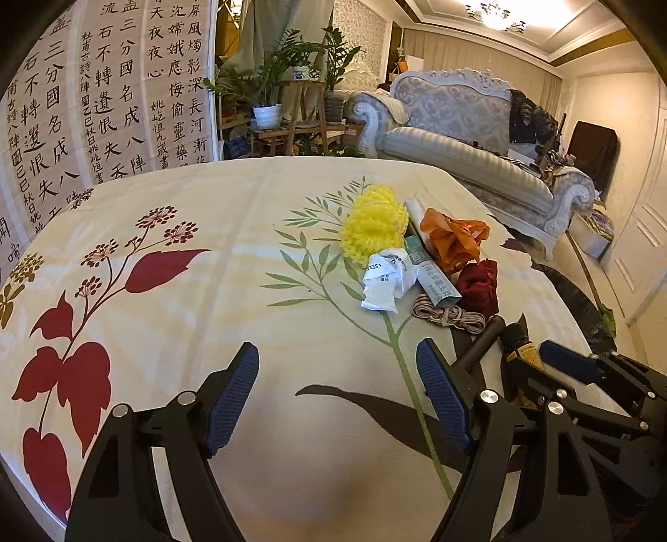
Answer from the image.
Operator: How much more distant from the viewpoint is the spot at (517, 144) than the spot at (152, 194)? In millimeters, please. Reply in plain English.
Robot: 1220 mm more distance.
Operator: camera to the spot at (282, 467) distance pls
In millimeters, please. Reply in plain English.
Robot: Roughly 99 mm from the viewpoint.
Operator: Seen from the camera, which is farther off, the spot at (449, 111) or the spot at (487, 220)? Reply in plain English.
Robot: The farther one is the spot at (449, 111).
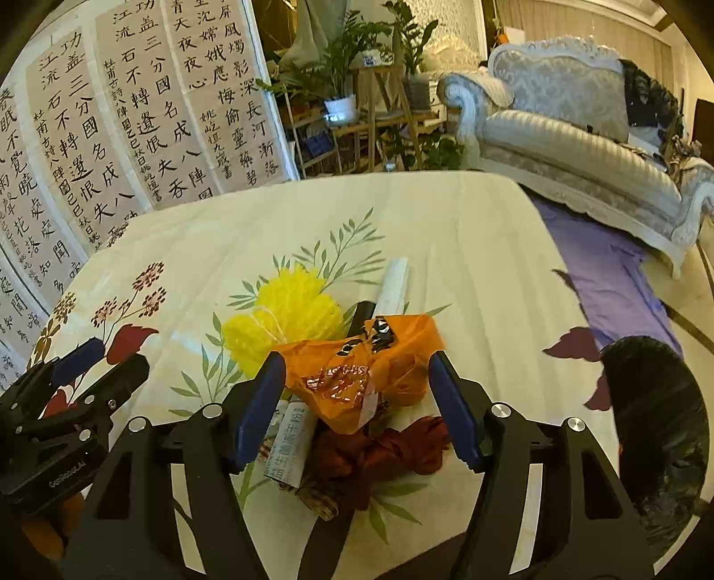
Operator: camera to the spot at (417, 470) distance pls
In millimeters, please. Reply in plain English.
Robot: Roughly 106 mm from the viewpoint.
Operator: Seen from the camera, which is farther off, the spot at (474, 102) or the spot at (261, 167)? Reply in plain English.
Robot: The farther one is the spot at (474, 102).
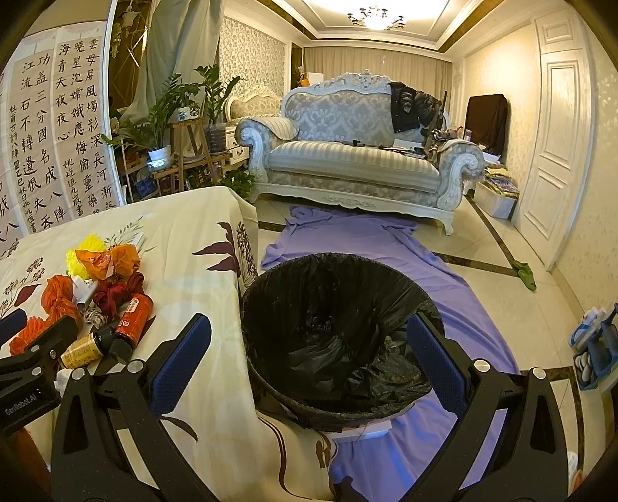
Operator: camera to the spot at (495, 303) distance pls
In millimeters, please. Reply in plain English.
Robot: Roughly 1001 mm from the viewpoint.
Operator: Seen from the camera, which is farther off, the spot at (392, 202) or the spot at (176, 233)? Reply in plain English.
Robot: The farther one is the spot at (392, 202).
